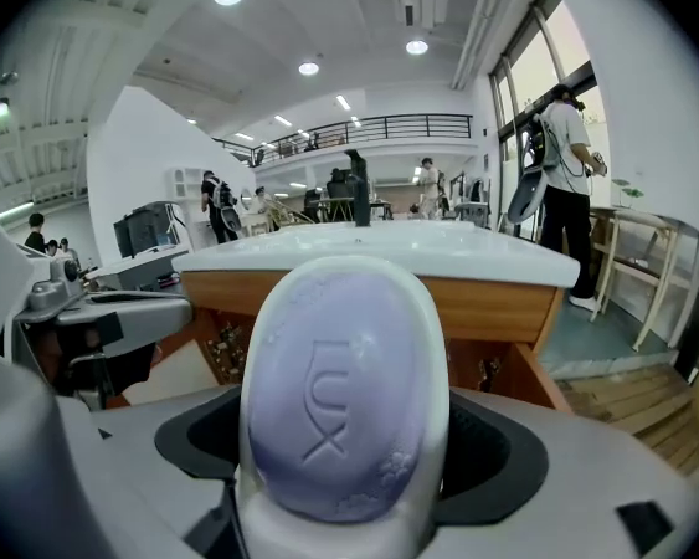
Comparing how far the surface at <366, 121> and the surface at <509, 256> are from the camera, the nearer is the surface at <509, 256>.
Out of the surface at <486, 158> and the surface at <505, 298>, the one further from the camera is the surface at <486, 158>.
Along the camera's viewing axis, the surface at <226, 158> is 3.73 m out.
The picture puts the surface at <503, 357> at a depth of 0.21 m.
The range from the camera to the surface at <451, 155> is 4.73 m.
